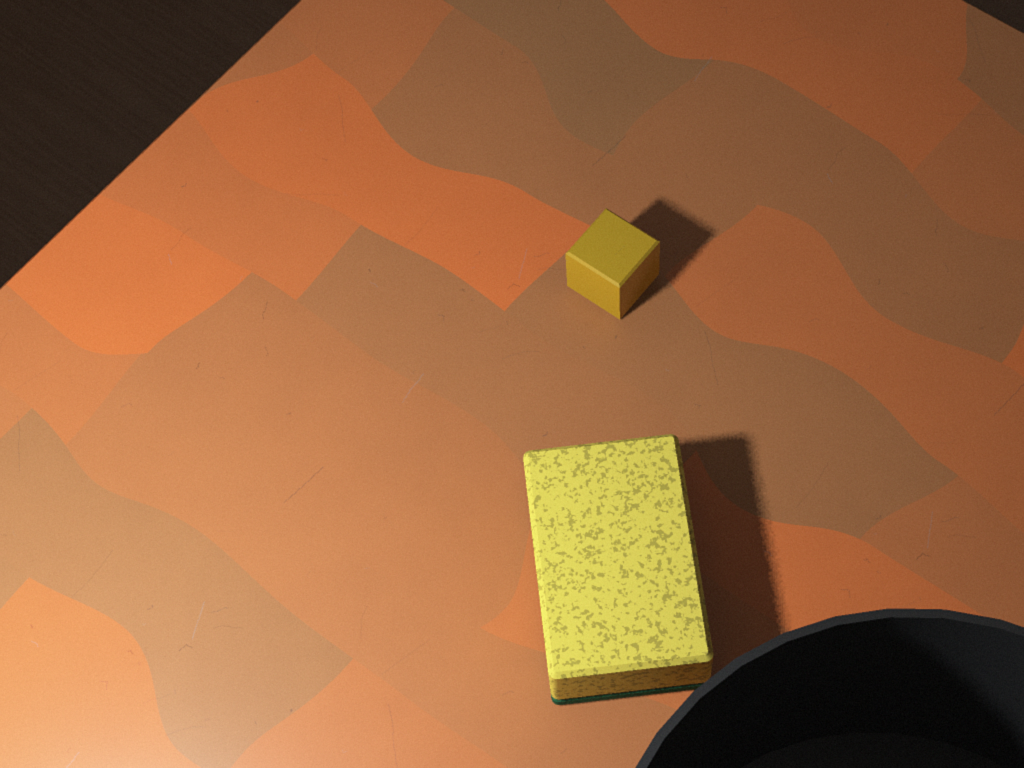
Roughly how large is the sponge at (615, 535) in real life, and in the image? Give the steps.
Real size ≈ 9.6 cm
Edge pixels: (604, 442), (634, 696)
Apparent size = √((634 − 604)² + (696 − 442)²) = 256 px
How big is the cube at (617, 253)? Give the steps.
Real size ≈ 3.6 cm
Edge pixels: (589, 299), (635, 227)
Apparent size = √((635 − 589)² + (299 − 227)²) = 85 px
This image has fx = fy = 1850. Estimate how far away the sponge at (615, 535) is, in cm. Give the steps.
Depth = focal length × real size / apparent size = 1850 × 9.6 / 256 = 69.4 cm
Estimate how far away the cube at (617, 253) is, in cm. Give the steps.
Depth = focal length × real size / apparent size = 1850 × 3.6 / 85 = 78.4 cm
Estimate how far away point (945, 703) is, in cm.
64.4
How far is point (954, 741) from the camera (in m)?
0.67
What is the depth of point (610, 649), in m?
0.67
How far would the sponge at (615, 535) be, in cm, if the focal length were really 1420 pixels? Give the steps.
Depth = focal length × real size / apparent size = 1420 × 9.6 / 256 = 53.2 cm
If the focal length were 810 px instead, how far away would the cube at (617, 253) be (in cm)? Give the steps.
Depth = focal length × real size / apparent size = 810 × 3.6 / 85 = 34.3 cm
